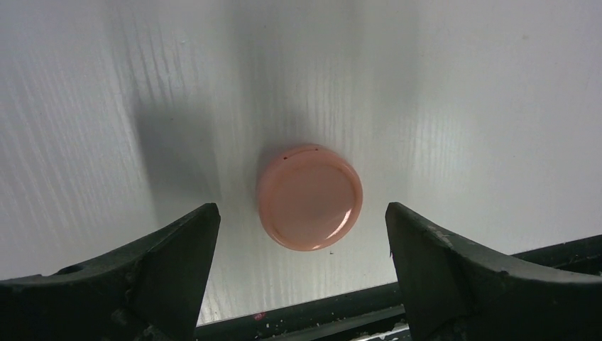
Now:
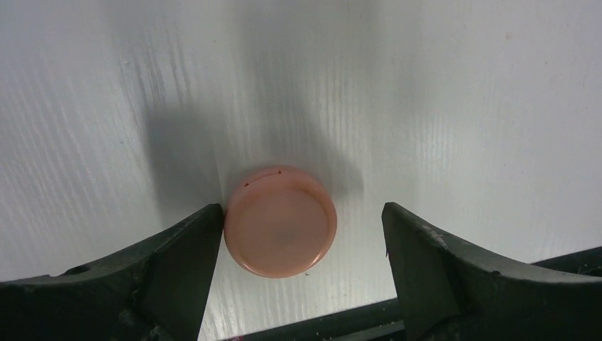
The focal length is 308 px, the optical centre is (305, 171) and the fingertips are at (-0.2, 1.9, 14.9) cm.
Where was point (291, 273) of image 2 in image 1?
[321, 248]
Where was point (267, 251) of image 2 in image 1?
[300, 225]
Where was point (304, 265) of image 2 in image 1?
[332, 238]
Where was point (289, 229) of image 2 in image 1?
[321, 205]
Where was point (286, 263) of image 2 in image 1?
[317, 238]
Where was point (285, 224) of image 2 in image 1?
[317, 200]
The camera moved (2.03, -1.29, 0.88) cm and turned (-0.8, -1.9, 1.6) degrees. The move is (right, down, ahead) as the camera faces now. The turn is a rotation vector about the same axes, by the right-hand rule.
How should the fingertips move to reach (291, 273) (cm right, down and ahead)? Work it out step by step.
Same point in image 1: (321, 248)
Lens distortion: small
Without the rotation = (321, 248) rotated by (0.8, 1.9, -1.6) degrees = (333, 243)
Parallax in x = 333 - 291 = 42 px
Pixels from centre = 333 - 305 = 28 px
Depth = (focal length × move right - pixels from centre × move ahead) / parallax = (308 × 2.03 - 28 × 0.88) / 42 = (625.24 - 24.64) / 42 = 600.6 / 42 = 14.3 cm
Right of the camera = (x - centre x) × depth / focal length = (291 - 305) × 14.3 / 308 = -0.7 cm
Down from the camera = (y - centre y) × depth / focal length = (273 - 171) × 14.3 / 308 = 4.7 cm
Offset = (right, down, depth) - fingertips = (-0.7, 4.7, 14.3) - (-0.2, 1.9, 14.9) = (-0.5, 2.8, -0.6) cm
Would closing now pinch that exact spot? maybe
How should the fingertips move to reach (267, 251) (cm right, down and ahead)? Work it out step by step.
Same point in image 1: (300, 225)
Lens distortion: small
Without the rotation = (300, 225) rotated by (0.8, 1.9, -1.6) degrees = (312, 221)
Parallax in x = 312 - 267 = 45 px
Pixels from centre = 312 - 305 = 7 px
Depth = (focal length × move right - pixels from centre × move ahead) / parallax = (308 × 2.03 - 7 × 0.88) / 45 = (625.24 - 6.16) / 45 = 619.08 / 45 = 13.8 cm
Right of the camera = (x - centre x) × depth / focal length = (267 - 305) × 13.8 / 308 = -1.7 cm
Down from the camera = (y - centre y) × depth / focal length = (251 - 171) × 13.8 / 308 = 3.6 cm
Offset = (right, down, depth) - fingertips = (-1.7, 3.6, 13.8) - (-0.2, 1.9, 14.9) = (-1.5, 1.7, -1.1) cm
Would closing now pinch that exact spot? yes
